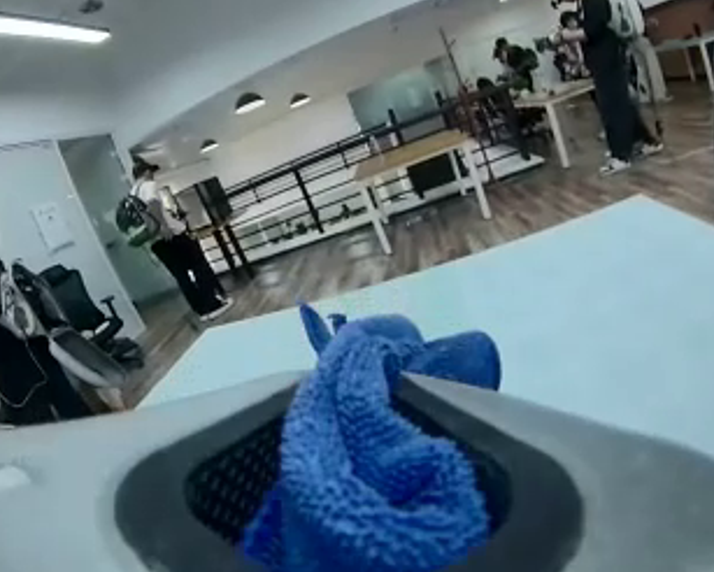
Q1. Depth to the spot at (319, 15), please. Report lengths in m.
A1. 2.885 m

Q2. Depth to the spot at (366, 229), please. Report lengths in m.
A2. 3.826 m

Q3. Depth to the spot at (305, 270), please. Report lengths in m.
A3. 3.450 m

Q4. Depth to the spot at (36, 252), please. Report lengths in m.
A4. 2.549 m

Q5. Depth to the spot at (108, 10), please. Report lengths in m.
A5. 2.644 m

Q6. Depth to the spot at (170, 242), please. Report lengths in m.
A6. 3.034 m

